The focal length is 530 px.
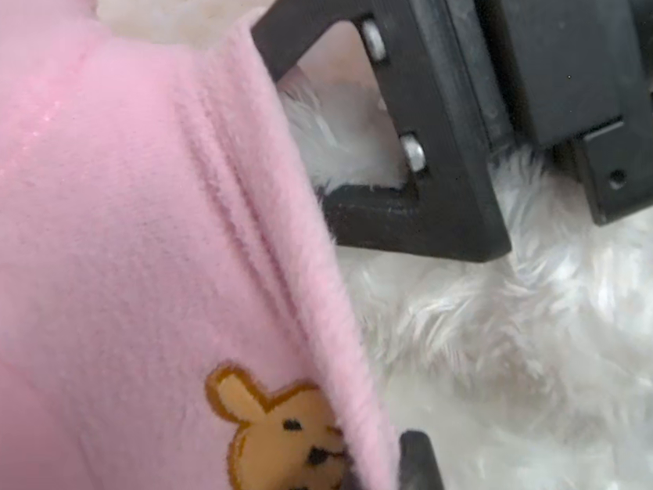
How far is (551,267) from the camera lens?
0.103 metres

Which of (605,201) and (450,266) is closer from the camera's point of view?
(605,201)

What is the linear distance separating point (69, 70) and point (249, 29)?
3.5cm

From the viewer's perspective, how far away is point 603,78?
8.0cm

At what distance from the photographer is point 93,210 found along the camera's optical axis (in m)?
0.103

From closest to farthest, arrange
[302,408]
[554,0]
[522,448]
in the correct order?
1. [554,0]
2. [302,408]
3. [522,448]

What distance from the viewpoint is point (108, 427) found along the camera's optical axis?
107 mm

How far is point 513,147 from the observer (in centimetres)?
10.3

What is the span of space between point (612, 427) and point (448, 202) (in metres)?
0.057

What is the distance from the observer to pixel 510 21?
0.079m

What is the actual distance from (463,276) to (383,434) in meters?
0.043

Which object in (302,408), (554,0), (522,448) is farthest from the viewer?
(522,448)

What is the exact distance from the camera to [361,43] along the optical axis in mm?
101

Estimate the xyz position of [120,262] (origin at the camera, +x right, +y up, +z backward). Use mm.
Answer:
(-38, -2, -104)

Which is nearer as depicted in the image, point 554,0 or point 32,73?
point 554,0

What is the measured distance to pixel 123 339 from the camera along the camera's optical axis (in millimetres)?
105

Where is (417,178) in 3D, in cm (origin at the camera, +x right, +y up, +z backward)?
(1.8, 1.3, -10.1)

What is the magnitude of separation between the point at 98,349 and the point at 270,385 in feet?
0.109

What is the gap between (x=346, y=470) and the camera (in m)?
0.084

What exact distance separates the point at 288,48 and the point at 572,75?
0.053 meters

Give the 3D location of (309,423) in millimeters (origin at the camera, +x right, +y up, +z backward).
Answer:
(-2, -28, -98)
